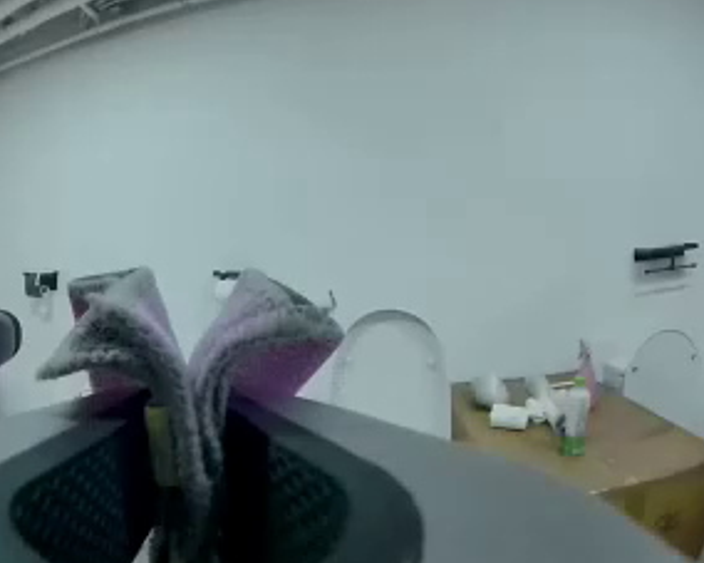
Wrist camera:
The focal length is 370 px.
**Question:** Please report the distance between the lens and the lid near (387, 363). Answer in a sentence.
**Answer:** The lid near (387, 363) is at a depth of 1.3 m.

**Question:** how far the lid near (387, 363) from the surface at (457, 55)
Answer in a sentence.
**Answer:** Going straight from the lid near (387, 363) to the surface at (457, 55) covers 1.2 m.

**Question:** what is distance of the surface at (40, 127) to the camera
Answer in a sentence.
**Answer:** The camera's distance to the surface at (40, 127) comes out to 1.5 m.

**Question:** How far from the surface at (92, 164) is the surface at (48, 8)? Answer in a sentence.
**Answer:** The segment joining the surface at (48, 8) and the surface at (92, 164) has a length of 0.9 m.

